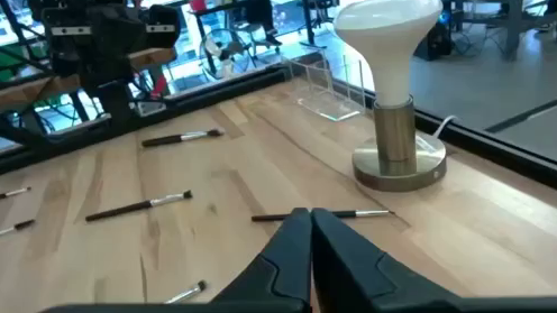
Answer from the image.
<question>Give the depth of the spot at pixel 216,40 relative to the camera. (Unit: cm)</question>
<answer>Approximately 381 cm.</answer>
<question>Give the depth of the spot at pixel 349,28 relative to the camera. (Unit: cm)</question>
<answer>Approximately 31 cm.</answer>
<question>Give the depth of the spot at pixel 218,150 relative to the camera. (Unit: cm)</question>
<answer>Approximately 54 cm.</answer>
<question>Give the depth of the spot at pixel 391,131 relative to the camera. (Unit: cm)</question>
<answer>Approximately 37 cm.</answer>
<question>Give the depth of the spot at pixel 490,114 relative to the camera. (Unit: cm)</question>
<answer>Approximately 217 cm.</answer>
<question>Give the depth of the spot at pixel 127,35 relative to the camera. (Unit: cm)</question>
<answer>Approximately 51 cm.</answer>
